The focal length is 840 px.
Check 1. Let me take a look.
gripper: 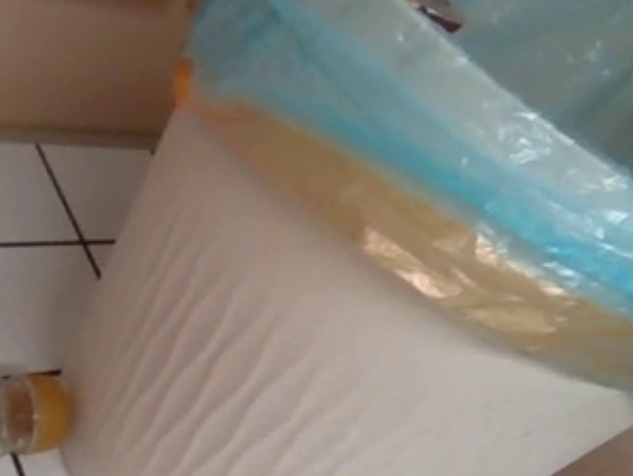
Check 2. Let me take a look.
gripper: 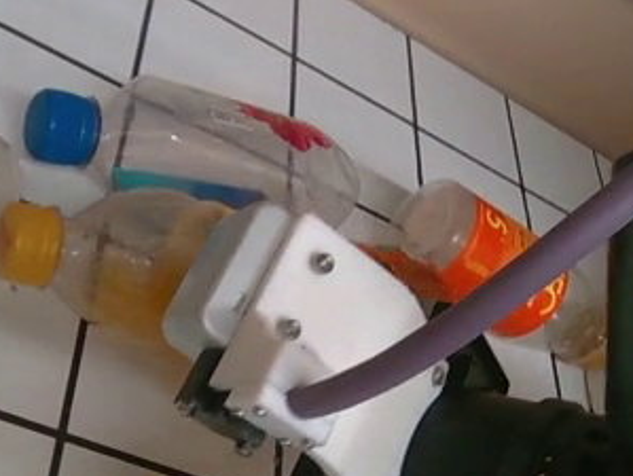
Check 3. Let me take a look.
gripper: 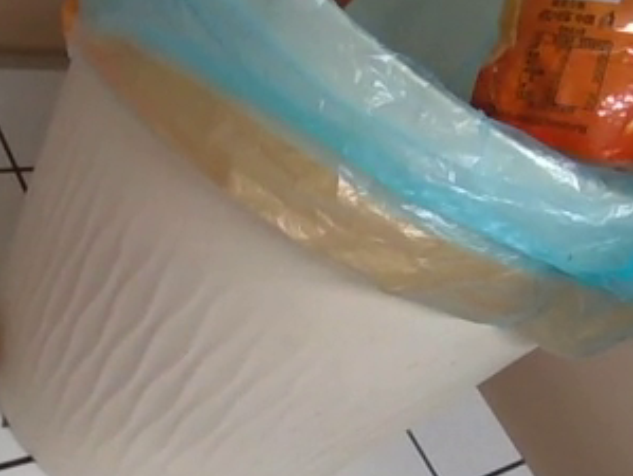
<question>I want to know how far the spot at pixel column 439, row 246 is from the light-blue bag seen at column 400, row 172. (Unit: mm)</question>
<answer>About 27 millimetres apart.</answer>
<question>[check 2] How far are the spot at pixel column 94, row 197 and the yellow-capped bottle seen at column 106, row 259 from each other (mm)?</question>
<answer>Just about 95 millimetres.</answer>
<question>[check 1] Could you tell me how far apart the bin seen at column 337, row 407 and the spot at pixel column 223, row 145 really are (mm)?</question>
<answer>~99 millimetres</answer>
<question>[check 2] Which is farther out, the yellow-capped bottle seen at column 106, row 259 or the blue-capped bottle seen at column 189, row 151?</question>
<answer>I'd go with the blue-capped bottle.</answer>
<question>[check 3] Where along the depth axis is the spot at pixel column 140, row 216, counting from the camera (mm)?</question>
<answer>Its depth is about 284 millimetres.</answer>
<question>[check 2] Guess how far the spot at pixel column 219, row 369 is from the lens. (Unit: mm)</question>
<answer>Maybe 193 millimetres.</answer>
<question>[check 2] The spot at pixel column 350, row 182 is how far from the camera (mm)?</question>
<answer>I'd estimate 423 millimetres.</answer>
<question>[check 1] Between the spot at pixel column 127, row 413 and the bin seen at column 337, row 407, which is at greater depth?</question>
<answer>the spot at pixel column 127, row 413</answer>
